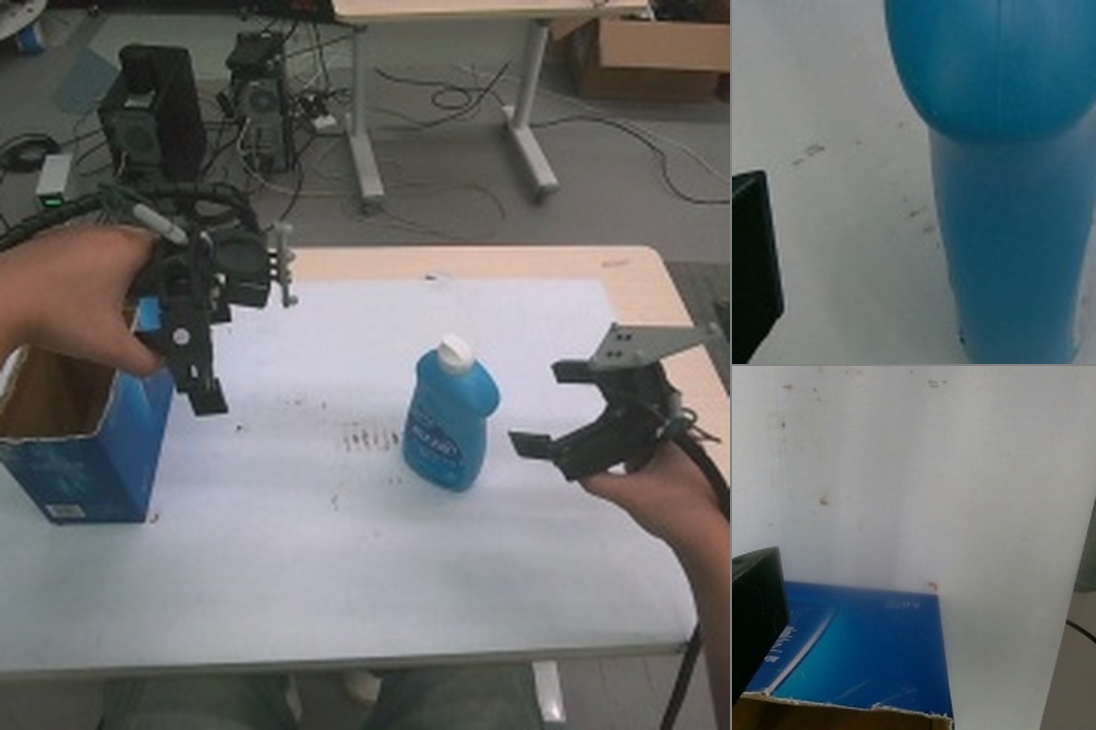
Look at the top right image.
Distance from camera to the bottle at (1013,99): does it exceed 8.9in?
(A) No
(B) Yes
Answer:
A
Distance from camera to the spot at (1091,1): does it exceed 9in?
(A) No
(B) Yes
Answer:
A
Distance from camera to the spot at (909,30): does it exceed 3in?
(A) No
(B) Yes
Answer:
B
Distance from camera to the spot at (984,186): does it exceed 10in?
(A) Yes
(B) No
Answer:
B
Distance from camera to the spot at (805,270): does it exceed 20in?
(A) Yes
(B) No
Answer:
B
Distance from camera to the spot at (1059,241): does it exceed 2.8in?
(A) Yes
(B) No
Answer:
A
